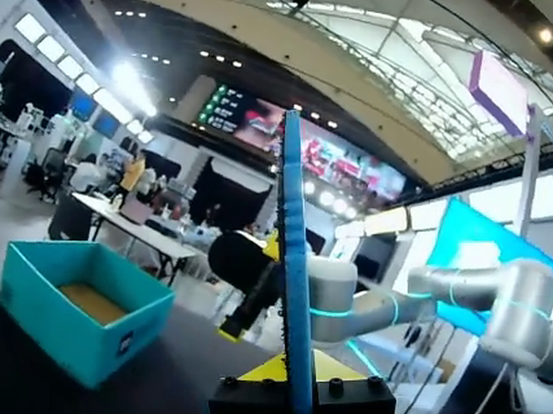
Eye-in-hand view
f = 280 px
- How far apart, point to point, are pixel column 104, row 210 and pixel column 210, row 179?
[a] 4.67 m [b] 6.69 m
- a
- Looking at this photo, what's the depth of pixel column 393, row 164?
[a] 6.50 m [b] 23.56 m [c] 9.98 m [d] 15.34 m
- a
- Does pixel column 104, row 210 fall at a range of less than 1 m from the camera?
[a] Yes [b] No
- b
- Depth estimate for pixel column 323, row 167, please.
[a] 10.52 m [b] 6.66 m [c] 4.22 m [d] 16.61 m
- b
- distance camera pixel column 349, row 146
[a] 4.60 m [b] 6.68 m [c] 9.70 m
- b
